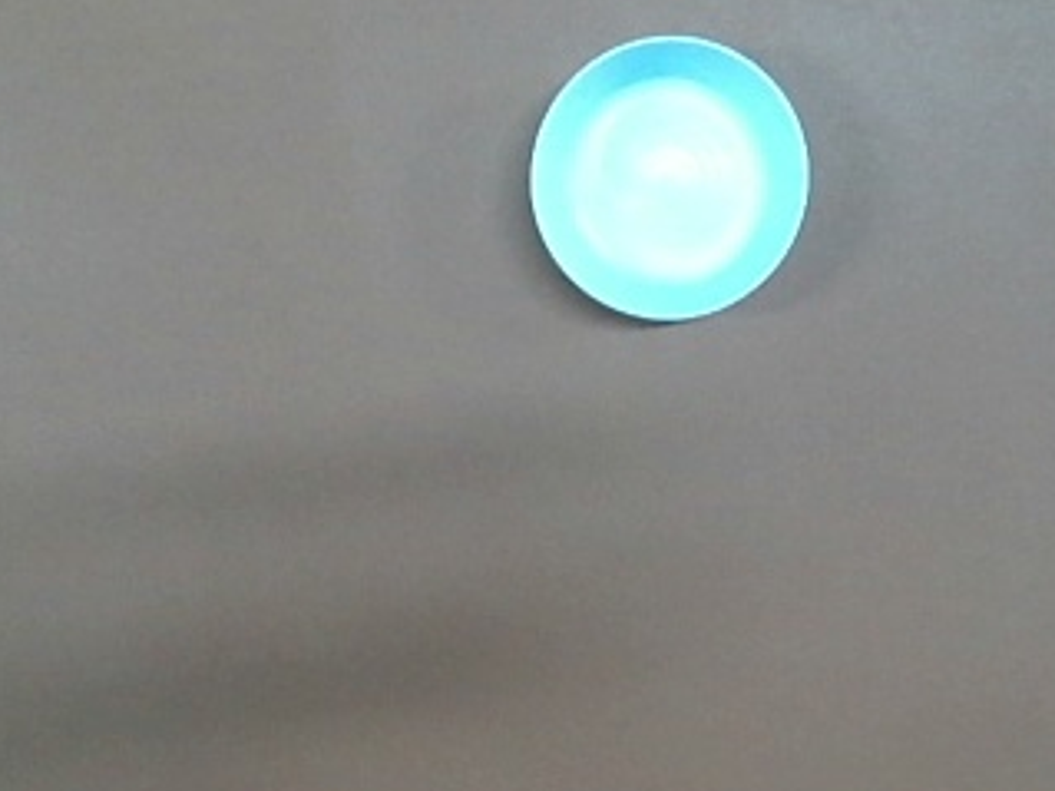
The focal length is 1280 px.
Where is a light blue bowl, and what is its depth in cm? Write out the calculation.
Location: (669, 153)
Opposite edges: (669, 38), (669, 319)
Apparent size = 319 - 38 = 281 px
Actual size ≈ 12.3 cm
Depth = focal length * actual size / apparent size = 1280 * 12.3 / 281 = 56.0 cm
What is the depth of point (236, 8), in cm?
58.7
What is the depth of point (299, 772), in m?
0.66
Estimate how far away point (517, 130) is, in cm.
59.2
